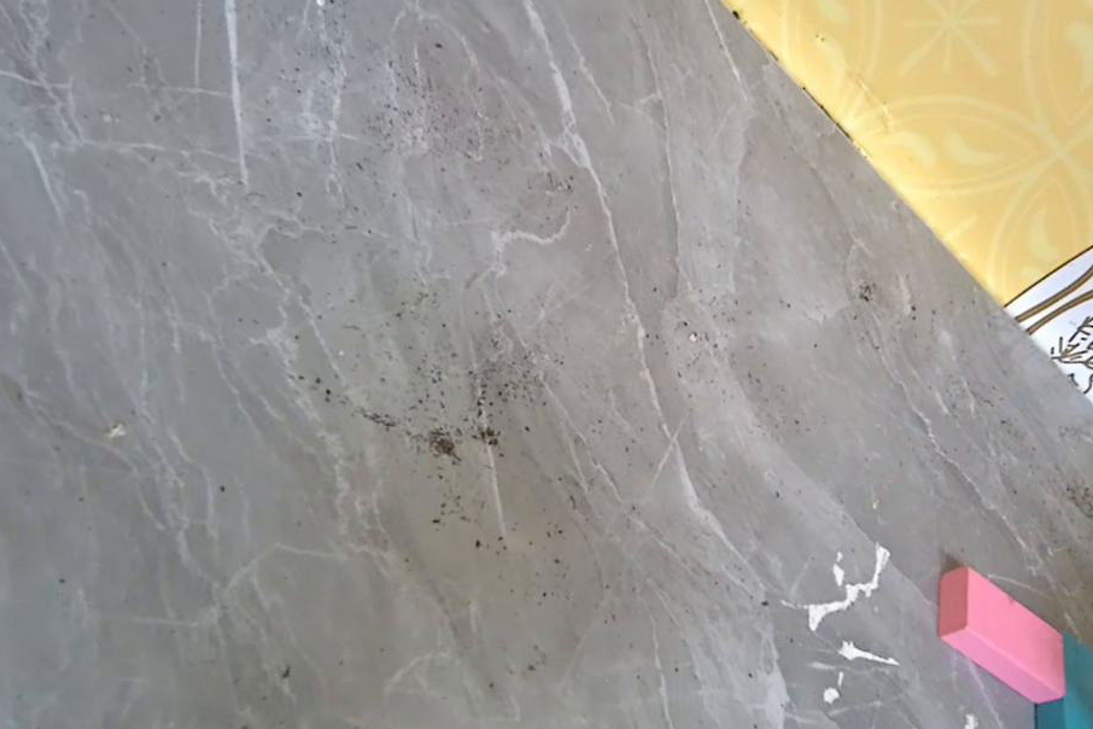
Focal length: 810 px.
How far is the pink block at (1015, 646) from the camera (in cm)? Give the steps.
Real size ~ 6.6 cm
Edges: (938, 591), (1065, 683)
Size in the image = sqrt((1065 - 938)**2 + (683 - 591)**2) = 157 px
Depth = focal length * real size / size in the image = 810 * 6.6 / 157 = 34.1 cm
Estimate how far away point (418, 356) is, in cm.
25.2
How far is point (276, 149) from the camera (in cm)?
25.4
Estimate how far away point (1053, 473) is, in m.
0.436
